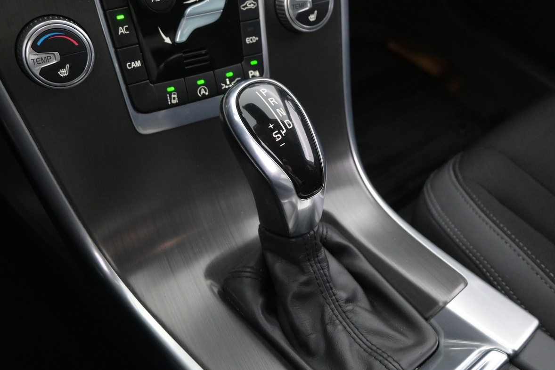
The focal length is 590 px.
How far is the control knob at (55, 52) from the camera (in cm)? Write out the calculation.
Opposite edges: (16, 52), (94, 52)
True span ≈ 5.0 cm
Span in pixels = 94 - 16 = 78 px
Depth = focal length × true span / span in pixels = 590 × 5.0 / 78 = 37.8 cm
